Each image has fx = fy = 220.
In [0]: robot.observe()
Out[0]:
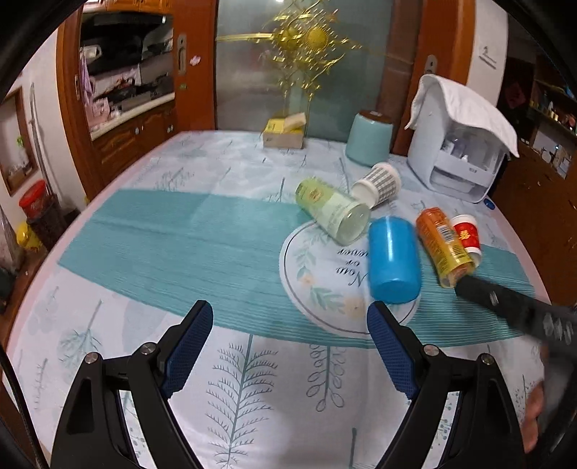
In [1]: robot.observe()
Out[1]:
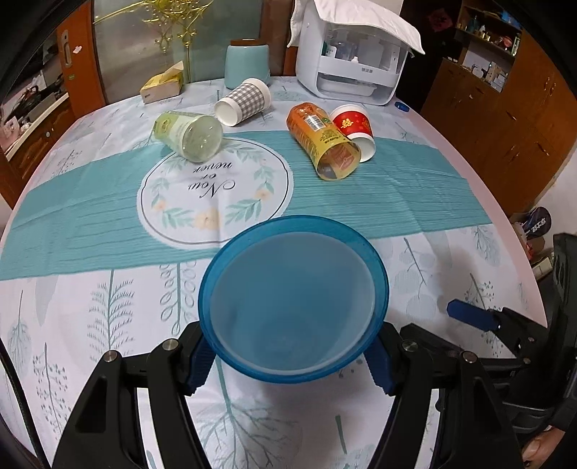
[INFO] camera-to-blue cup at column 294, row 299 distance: 8.2 cm.
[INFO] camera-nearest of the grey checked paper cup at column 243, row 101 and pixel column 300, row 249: Pixel column 300, row 249.
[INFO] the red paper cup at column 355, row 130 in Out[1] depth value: 27.3 cm.
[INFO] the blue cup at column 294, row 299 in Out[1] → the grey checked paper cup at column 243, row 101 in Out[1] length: 34.4 cm.
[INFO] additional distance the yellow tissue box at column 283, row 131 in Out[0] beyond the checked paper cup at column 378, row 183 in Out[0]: 16.4 cm.
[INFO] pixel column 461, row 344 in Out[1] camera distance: 17.7 cm.
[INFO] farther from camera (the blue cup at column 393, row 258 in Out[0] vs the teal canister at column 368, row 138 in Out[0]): The teal canister.
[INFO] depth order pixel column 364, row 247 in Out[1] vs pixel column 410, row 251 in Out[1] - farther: Pixel column 410, row 251 in Out[1].
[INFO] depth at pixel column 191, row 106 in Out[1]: 38.2 cm.
